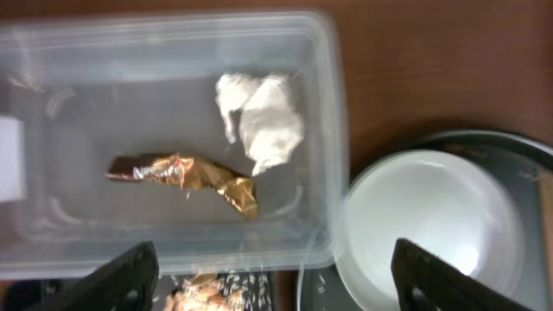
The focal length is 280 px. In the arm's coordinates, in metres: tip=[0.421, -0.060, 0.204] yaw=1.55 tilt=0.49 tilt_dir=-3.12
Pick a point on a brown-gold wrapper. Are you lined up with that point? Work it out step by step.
Brown-gold wrapper: pixel (186, 174)
Going straight down, the gripper lands at: (280, 193)
Offset right in the picture ≈ -0.093 m
Offset up in the picture ≈ 0.020 m
Picture right, in the arm's axes = (cos(yaw), sin(yaw)) = (cos(1.55), sin(1.55)) = (0.021, 1.000)
Picture up, in the arm's axes = (-sin(yaw), cos(yaw)) = (-1.000, 0.021)
Move = offset right × picture right + offset up × picture up = -0.093 × (0.021, 1.000) + 0.020 × (-1.000, 0.021) = (-0.022, -0.093) m
Target = tip + move = (0.421, -0.060) + (-0.022, -0.093) = (0.399, -0.153) m
Distance to move = √((-0.022)² + (-0.093)²) = 0.096 m
Lined up (within 0.02 m)? 0.096 ≥ 0.02, so no
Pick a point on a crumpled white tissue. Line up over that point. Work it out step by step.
Crumpled white tissue: pixel (258, 121)
Going straight down, the gripper lands at: (280, 193)
Offset right in the picture ≈ -0.021 m
Offset up in the picture ≈ 0.072 m
Picture right, in the arm's axes = (cos(yaw), sin(yaw)) = (cos(1.55), sin(1.55)) = (0.021, 1.000)
Picture up, in the arm's axes = (-sin(yaw), cos(yaw)) = (-1.000, 0.021)
Move = offset right × picture right + offset up × picture up = -0.021 × (0.021, 1.000) + 0.072 × (-1.000, 0.021) = (-0.072, -0.019) m
Target = tip + move = (0.421, -0.060) + (-0.072, -0.019) = (0.349, -0.079) m
Distance to move = √((-0.072)² + (-0.019)²) = 0.074 m
Lined up already (within 0.02 m)? 0.074 ≥ 0.02, so no
